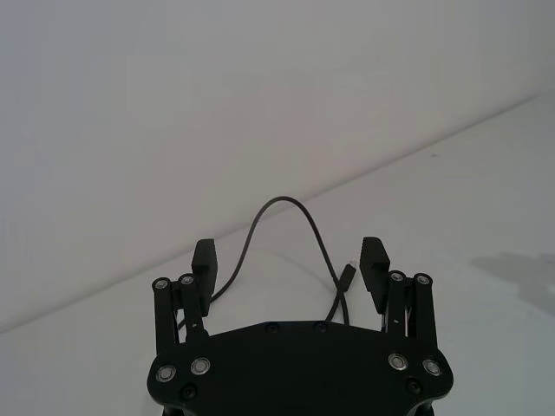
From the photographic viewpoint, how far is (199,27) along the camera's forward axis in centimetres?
36.0

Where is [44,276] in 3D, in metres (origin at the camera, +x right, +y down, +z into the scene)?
(-0.262, 0.075, 0.381)

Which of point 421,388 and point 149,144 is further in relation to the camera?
point 149,144

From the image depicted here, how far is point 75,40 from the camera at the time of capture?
12.31 inches

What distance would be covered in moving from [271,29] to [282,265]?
27.9 cm

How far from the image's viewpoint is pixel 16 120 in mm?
310

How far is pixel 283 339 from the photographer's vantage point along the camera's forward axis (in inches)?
4.34

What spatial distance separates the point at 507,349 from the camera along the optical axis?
10.56 inches

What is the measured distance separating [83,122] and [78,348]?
23.6 centimetres

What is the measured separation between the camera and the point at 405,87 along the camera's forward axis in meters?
0.528

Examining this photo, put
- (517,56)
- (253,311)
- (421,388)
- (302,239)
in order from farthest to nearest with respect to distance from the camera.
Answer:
(517,56), (302,239), (253,311), (421,388)

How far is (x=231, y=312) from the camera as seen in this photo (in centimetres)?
36.5

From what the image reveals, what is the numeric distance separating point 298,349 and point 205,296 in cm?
5.8

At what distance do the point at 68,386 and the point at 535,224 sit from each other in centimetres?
50.6

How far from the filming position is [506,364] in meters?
0.260

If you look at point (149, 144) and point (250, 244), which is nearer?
point (149, 144)

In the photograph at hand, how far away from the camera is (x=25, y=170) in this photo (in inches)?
12.84

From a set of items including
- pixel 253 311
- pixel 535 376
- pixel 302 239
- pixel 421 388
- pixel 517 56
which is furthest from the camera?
pixel 517 56

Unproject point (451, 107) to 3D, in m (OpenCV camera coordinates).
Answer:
(0.306, -0.180, 0.593)

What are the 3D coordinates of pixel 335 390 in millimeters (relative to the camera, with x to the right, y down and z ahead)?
(16, 51, 95)

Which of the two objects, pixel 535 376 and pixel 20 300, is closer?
pixel 535 376

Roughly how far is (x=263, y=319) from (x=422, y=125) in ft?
1.440

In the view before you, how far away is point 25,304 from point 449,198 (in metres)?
0.537
